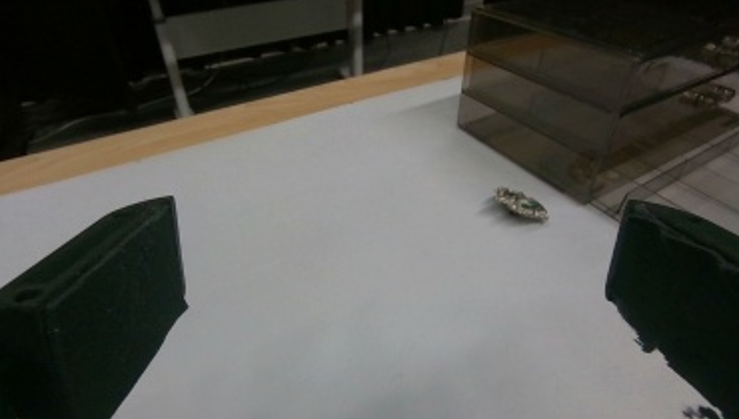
Looking at the brooch at pixel (518, 202) and the box at pixel (618, 78), the one further back is the brooch.
The distance separating the brooch at pixel (518, 202) and point (396, 32) is roughly 2363 mm.
Given point (352, 110) and point (650, 178), the farther one from the lens is point (352, 110).
The z-distance from the camera to point (442, 88) is 451 mm.
Between point (662, 44) and point (396, 32), the lens is nearest to point (662, 44).
Point (32, 18) appears at a camera distance of 1328 mm.
The scene depth at point (520, 288) is 250 mm.
